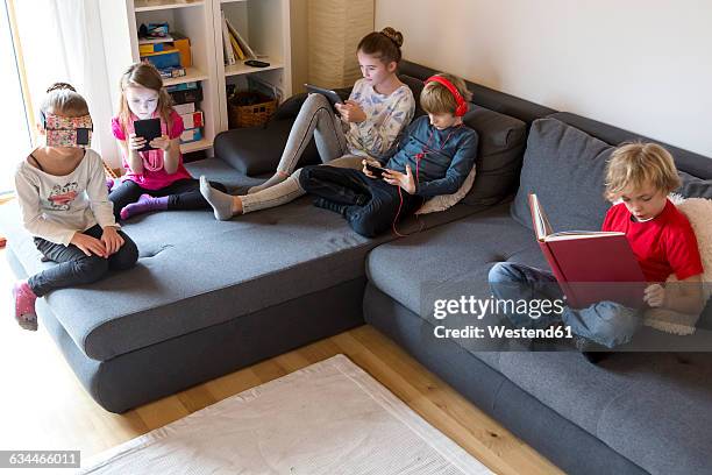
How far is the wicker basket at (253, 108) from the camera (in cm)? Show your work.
Opposite edges: (227, 106), (277, 106)
Actual size ≈ 25.5 cm
Size in the image = 277 - 227 = 50 px
Focal length ≈ 740 px
Depth = focal length * actual size / size in the image = 740 * 25.5 / 50 = 377.4 cm
